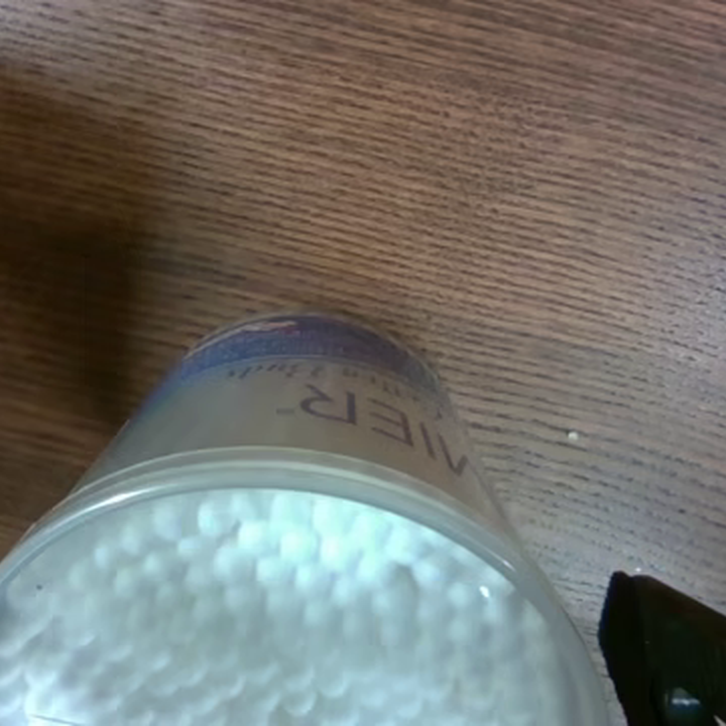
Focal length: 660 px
For the TCP to reach the container at (273, 575), what translation is needed in the TCP frame? Tell me briefly.
Head 0.3 cm left, 1.9 cm up and 1.6 cm back.
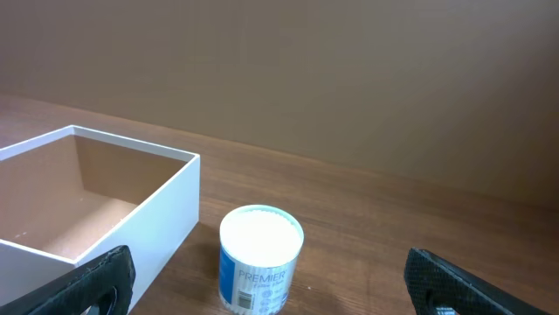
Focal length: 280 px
For the TCP to reach the container at (255, 276), what translation is needed in the TCP frame? Tell me briefly.
Head 1.9 cm left, 12.3 cm down and 10.7 cm forward.
